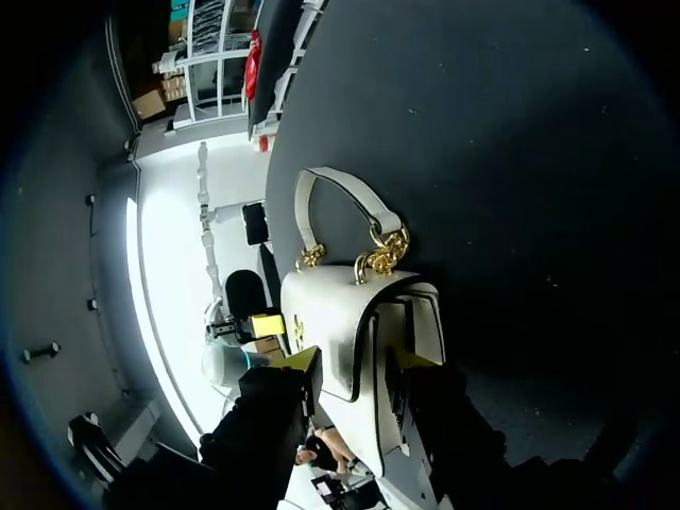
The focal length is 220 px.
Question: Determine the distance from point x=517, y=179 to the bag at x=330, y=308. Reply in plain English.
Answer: Going straight from point x=517, y=179 to the bag at x=330, y=308 covers 10.9 centimetres.

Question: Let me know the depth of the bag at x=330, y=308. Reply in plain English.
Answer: In this image, the depth of the bag at x=330, y=308 is roughly 12.1 centimetres.

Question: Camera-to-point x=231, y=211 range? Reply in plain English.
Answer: Point x=231, y=211 has a depth from the camera of 186.9 centimetres.

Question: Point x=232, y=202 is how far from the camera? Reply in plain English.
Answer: The camera sees point x=232, y=202 at a depth of 272.9 centimetres.

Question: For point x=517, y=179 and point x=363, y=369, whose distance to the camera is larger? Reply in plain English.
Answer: Of point x=517, y=179 and point x=363, y=369, the more remote from the camera is point x=363, y=369.

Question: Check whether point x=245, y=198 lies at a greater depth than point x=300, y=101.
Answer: Yes

